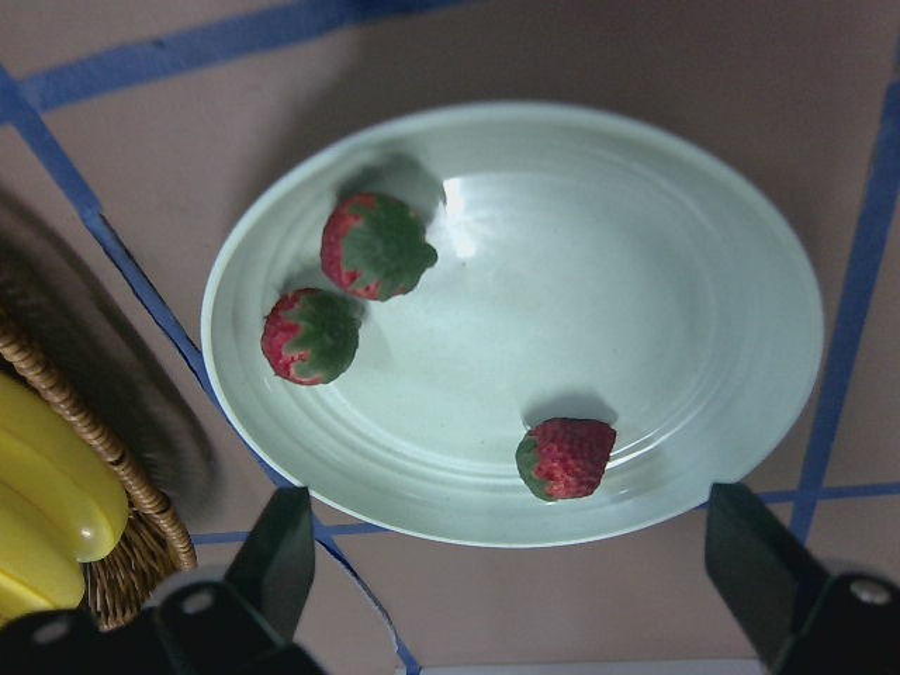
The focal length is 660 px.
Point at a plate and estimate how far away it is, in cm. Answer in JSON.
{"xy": [616, 281], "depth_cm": 20.6}
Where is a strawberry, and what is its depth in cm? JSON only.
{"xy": [376, 252], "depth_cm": 17.6}
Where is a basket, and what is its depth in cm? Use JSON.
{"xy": [155, 547], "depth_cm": 31.4}
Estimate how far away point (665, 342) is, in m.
0.223
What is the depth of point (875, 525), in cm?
30.7
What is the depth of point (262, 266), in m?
0.198
